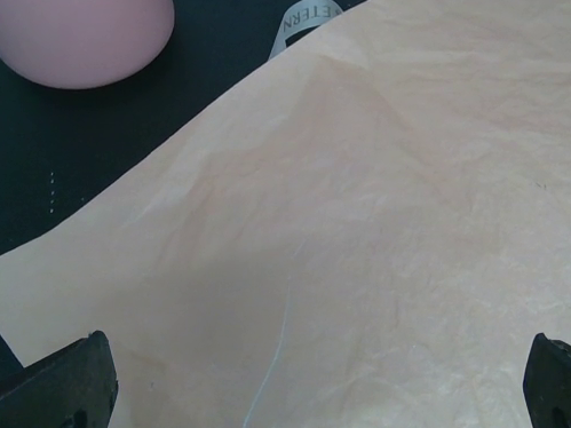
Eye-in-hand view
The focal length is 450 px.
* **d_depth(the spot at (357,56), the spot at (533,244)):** 6.6 centimeters
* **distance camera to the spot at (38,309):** 24.1 centimeters
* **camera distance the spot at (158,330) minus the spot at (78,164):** -5.4 centimeters
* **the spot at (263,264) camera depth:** 25.0 centimeters
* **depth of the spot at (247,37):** 34.1 centimeters
